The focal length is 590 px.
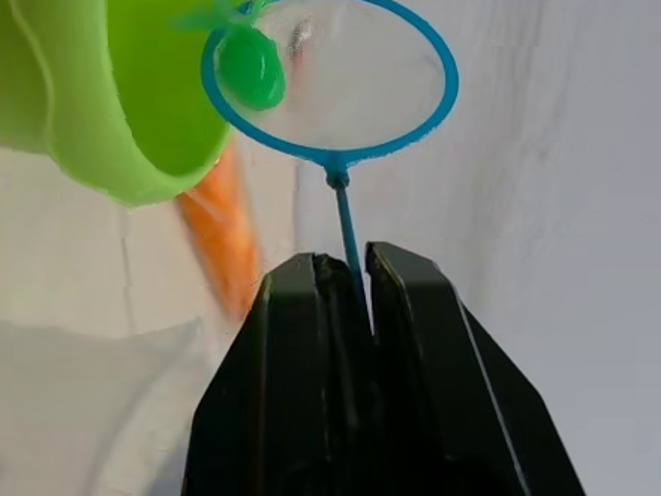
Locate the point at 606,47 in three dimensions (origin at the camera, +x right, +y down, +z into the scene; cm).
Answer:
(24.0, -17.5, 51.1)

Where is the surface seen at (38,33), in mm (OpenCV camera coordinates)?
(-73, -54, 139)

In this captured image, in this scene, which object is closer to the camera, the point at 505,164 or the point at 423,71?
the point at 423,71

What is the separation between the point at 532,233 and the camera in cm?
61.3

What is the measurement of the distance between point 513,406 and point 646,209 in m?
0.579

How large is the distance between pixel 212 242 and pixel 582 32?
367 mm

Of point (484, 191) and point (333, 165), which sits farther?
point (484, 191)

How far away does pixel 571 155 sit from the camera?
0.566m

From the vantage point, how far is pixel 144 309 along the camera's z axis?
35.1 centimetres

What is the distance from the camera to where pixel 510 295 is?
653 millimetres

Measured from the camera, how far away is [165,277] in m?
0.370

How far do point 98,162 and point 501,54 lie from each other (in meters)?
0.457

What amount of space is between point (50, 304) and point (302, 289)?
0.732 feet

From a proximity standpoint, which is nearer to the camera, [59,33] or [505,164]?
[59,33]

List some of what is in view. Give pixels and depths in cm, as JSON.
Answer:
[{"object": "green fish", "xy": [254, 74], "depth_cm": 16.5}]

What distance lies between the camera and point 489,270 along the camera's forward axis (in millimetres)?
645

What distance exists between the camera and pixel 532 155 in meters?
0.574

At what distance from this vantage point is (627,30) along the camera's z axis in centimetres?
50.0
